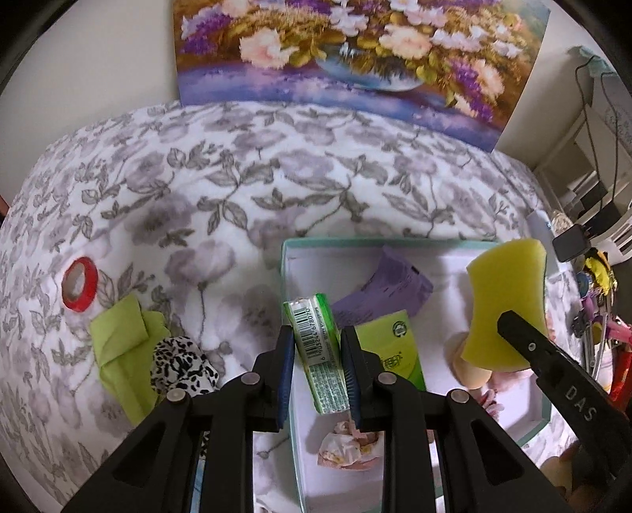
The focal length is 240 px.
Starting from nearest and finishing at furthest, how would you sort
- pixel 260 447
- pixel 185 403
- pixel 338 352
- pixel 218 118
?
pixel 185 403
pixel 338 352
pixel 260 447
pixel 218 118

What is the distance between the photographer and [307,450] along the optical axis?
0.152 m

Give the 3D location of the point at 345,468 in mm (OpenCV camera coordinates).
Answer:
(22, 142, 131)

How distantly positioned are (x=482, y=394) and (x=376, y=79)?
44.0cm

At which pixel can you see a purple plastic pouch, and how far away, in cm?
[389,288], 18.1 cm

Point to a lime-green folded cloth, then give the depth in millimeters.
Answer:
(123, 347), 150 millimeters

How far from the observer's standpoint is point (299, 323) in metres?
0.125

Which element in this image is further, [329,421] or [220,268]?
[220,268]

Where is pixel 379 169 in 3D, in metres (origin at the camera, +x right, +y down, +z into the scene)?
(0.080, -0.127, 0.275)

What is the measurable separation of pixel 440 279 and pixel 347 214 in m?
0.117

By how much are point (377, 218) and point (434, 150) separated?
7.76 inches

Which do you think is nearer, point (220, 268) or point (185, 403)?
point (185, 403)

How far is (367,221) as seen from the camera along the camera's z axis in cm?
24.2

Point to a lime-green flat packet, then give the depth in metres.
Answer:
[395,351], 0.147 metres

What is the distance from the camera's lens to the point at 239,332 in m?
0.185

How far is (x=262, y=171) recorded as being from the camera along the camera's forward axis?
0.788 feet

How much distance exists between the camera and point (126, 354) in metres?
0.150

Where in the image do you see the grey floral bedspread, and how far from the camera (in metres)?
(237,177), 0.234 metres

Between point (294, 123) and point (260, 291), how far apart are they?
24.7 centimetres

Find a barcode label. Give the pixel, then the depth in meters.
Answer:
(316, 355), 0.121 meters

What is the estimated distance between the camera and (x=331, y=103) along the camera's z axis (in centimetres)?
32.3

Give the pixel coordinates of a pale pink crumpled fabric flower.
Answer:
[347, 449]

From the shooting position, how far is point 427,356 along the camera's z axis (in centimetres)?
19.2
